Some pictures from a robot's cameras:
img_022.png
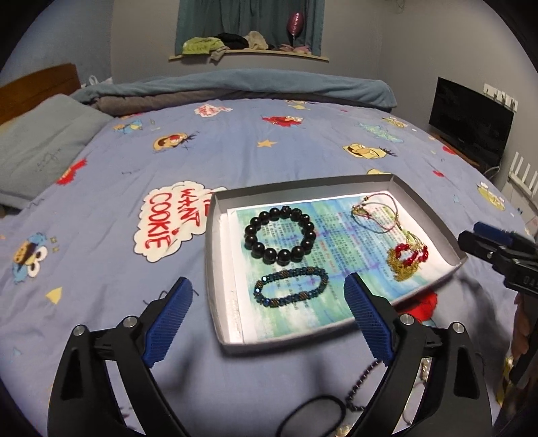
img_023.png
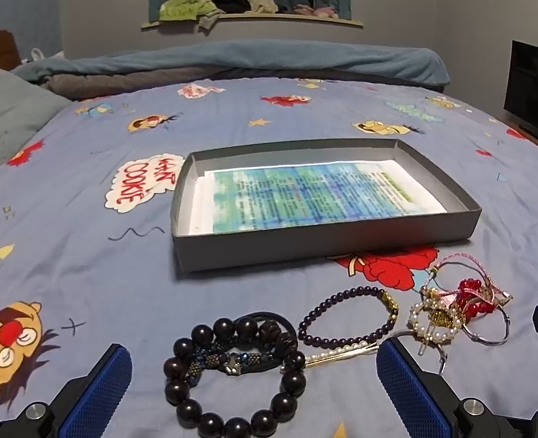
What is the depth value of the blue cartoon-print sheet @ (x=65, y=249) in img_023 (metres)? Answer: 0.267 m
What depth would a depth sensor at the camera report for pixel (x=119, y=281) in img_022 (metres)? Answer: 0.181 m
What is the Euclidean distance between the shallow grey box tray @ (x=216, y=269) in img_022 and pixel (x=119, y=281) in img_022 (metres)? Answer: 0.120 m
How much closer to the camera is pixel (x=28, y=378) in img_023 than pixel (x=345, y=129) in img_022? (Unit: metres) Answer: 0.424 m
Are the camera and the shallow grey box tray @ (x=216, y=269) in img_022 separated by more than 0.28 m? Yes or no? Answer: No
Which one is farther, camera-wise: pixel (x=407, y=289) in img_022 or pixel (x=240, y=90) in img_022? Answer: Pixel (x=240, y=90) in img_022
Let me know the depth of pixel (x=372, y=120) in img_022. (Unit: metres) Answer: 0.717 m
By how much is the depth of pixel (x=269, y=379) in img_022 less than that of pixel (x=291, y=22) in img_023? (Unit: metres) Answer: 1.812 m
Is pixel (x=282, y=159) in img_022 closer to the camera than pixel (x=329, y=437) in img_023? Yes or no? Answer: No
